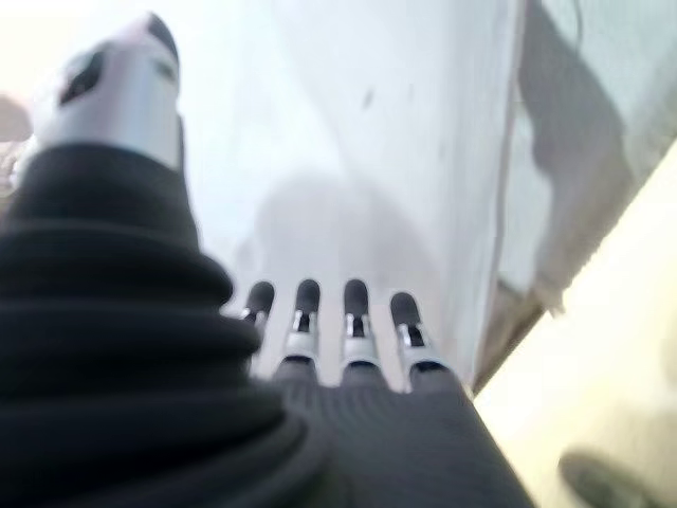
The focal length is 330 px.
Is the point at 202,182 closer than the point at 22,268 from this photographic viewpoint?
No

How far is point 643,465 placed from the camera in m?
0.404

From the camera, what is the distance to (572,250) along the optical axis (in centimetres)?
38.5

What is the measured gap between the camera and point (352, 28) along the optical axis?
29.3cm

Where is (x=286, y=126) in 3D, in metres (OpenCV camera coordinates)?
(-0.031, -0.093, 0.298)

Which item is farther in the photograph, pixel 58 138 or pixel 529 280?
pixel 529 280

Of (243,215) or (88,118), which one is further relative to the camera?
(243,215)

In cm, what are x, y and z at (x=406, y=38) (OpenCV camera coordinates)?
(7.3, -16.2, 28.8)

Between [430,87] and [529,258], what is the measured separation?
8.46 inches

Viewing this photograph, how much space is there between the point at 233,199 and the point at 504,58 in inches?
10.26

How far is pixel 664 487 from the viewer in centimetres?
38.9

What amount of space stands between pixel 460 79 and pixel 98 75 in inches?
11.36

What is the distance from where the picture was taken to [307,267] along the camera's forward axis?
0.832 feet

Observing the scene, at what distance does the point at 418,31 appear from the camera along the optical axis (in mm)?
288

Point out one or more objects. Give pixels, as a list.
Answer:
- hanging cloth (349,191)

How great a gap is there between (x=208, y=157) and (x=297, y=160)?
8.2 cm

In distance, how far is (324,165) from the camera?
29.7 centimetres

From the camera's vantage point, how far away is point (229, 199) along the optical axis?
0.301m
